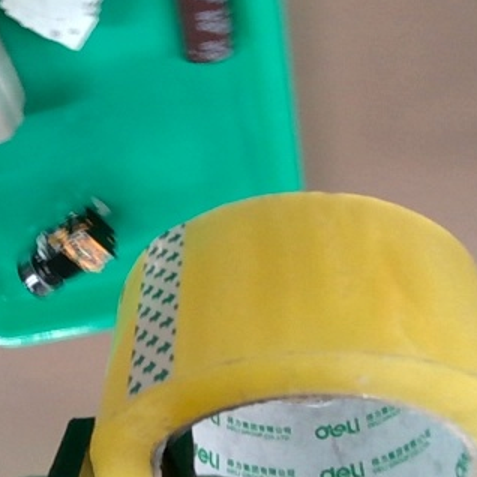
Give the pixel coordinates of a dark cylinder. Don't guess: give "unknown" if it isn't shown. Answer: (201, 8)
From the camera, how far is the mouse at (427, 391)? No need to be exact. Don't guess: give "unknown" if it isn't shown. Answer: unknown
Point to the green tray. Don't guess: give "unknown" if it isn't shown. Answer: (132, 120)
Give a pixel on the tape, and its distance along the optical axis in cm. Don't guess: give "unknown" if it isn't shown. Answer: (327, 315), 11 centimeters
